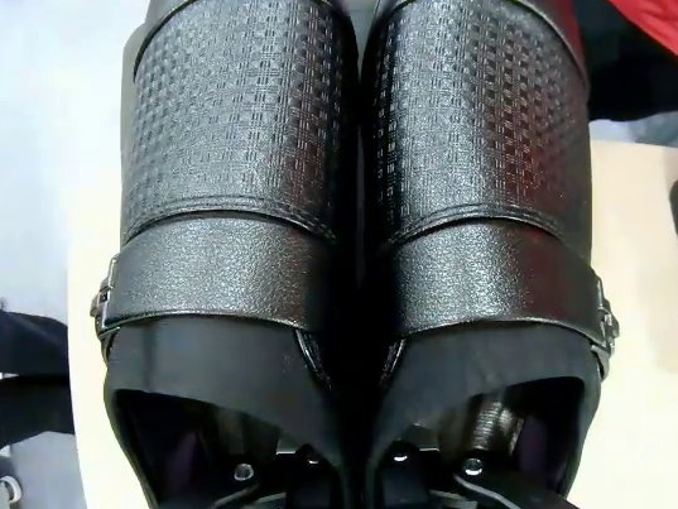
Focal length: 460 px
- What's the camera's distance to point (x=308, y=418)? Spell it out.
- Ten centimetres
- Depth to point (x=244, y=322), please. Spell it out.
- Ten centimetres
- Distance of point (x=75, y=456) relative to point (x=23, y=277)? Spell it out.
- Fifty-six centimetres
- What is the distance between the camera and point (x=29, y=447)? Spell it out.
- One hundred twelve centimetres
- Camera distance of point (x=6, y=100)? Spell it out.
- One hundred twenty-eight centimetres
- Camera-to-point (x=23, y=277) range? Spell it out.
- One hundred eighteen centimetres
